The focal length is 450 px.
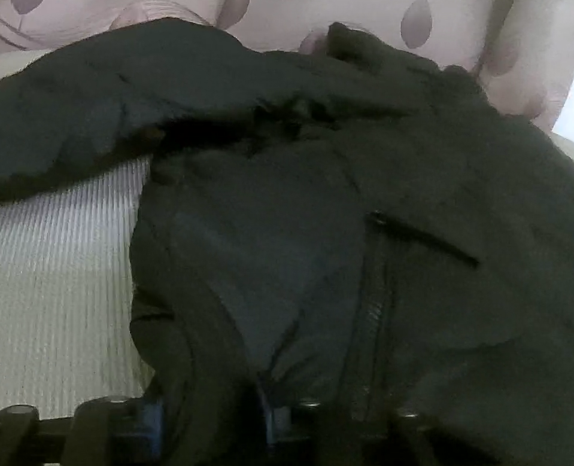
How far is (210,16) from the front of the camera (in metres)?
0.507

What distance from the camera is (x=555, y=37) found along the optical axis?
0.593 metres

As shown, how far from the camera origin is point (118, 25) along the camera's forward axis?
478 millimetres

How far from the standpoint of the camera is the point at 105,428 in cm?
8.1

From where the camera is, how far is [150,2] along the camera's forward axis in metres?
0.474

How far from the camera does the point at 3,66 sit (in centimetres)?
39.8

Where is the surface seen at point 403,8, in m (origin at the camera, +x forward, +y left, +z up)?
(0.562, -0.174, 0.317)

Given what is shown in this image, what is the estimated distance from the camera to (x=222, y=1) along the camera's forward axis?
498 millimetres

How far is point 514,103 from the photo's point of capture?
2.275 feet

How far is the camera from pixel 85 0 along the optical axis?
445mm
